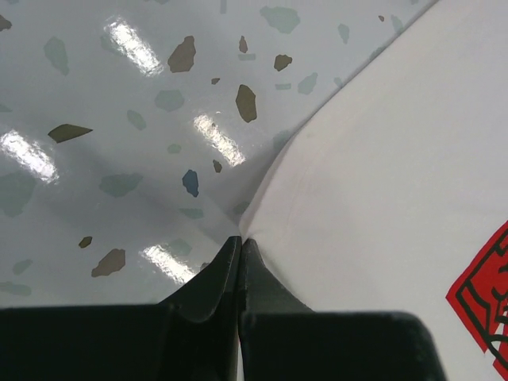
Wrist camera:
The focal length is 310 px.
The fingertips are 4.5 cm off the table.
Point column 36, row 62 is 0.0 cm above the table.
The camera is 17.6 cm above the table.
